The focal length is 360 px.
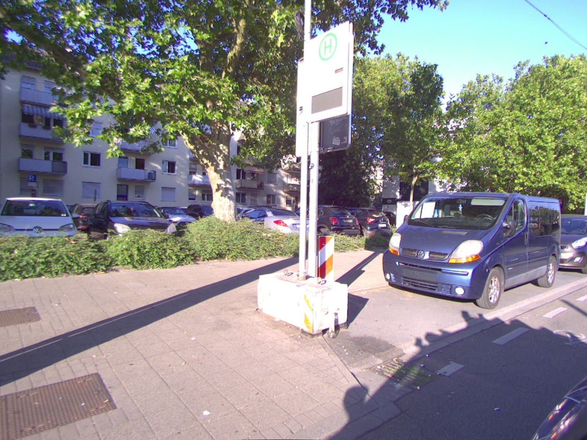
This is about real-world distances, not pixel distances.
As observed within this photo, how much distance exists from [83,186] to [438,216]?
34116 mm

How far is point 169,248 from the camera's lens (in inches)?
310

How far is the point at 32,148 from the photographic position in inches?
1208

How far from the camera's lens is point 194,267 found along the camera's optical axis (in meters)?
7.62

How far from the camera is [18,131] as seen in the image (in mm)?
28935

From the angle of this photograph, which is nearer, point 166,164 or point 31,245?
point 31,245

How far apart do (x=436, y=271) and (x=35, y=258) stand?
264 inches

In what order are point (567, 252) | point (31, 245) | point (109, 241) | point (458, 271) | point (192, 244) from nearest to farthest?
point (458, 271) → point (31, 245) → point (109, 241) → point (192, 244) → point (567, 252)

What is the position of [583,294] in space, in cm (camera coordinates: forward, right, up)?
(741, 575, -142)

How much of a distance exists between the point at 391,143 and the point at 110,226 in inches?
552

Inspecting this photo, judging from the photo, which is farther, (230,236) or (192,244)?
(230,236)

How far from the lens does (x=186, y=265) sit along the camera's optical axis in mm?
7845

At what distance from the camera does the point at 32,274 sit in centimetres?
605

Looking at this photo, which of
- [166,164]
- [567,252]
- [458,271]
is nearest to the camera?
[458,271]

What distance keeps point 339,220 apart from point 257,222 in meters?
4.00

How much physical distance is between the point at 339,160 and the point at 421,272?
2900 cm

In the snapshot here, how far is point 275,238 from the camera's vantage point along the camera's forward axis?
10.3 metres

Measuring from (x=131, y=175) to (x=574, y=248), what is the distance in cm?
3426

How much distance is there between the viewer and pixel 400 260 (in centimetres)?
649

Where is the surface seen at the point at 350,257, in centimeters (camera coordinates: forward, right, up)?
(1047, 161, -104)

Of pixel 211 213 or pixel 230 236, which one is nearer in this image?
pixel 230 236

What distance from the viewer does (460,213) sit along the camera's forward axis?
311 inches

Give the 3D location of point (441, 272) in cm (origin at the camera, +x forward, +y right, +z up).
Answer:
(590, 237, -81)
